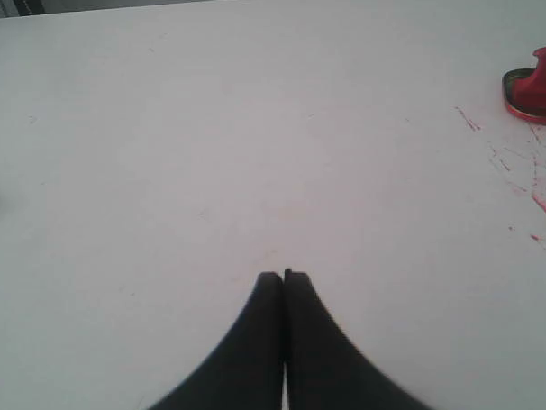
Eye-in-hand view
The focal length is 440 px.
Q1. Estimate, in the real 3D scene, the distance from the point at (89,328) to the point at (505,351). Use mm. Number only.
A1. 248

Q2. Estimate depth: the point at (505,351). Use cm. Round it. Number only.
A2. 26

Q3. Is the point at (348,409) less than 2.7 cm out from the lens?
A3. no

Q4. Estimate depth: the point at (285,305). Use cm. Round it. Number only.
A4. 10

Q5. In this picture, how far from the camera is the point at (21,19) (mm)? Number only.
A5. 680

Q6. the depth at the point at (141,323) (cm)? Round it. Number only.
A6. 28

